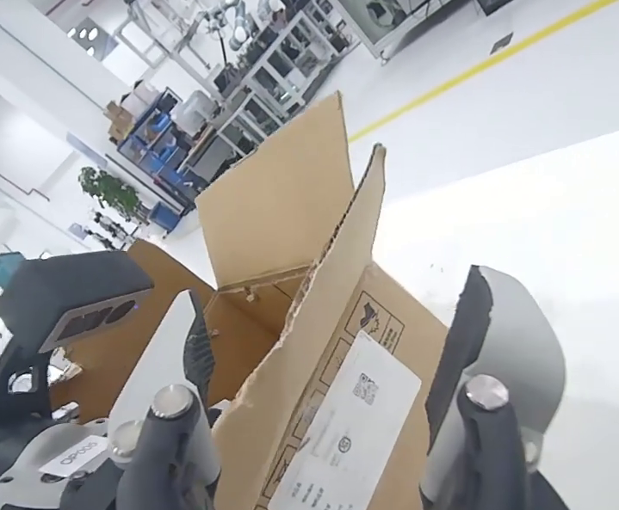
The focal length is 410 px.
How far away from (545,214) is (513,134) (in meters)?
1.432

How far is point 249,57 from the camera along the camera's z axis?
5.376m

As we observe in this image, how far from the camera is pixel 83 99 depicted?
22.168ft

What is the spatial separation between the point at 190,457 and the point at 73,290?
0.447 ft

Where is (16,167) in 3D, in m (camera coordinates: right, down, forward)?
(-4.814, -1.413, 7.011)

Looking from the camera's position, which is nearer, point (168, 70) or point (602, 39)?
point (602, 39)

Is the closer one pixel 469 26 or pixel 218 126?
pixel 469 26

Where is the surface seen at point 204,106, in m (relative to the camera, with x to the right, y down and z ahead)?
(-1.465, -1.992, 5.910)

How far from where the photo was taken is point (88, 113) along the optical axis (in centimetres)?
676.9

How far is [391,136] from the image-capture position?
2.653 m

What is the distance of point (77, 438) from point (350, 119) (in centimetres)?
358.2

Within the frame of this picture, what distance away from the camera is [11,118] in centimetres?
691.3

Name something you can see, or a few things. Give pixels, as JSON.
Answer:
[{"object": "white shipping label", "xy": [348, 442]}]

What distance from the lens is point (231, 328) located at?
0.514 meters

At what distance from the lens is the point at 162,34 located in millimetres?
6100

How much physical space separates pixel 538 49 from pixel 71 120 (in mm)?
6751

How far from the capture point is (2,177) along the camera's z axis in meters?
6.978

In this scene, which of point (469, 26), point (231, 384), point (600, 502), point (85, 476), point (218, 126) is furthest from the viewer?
point (218, 126)
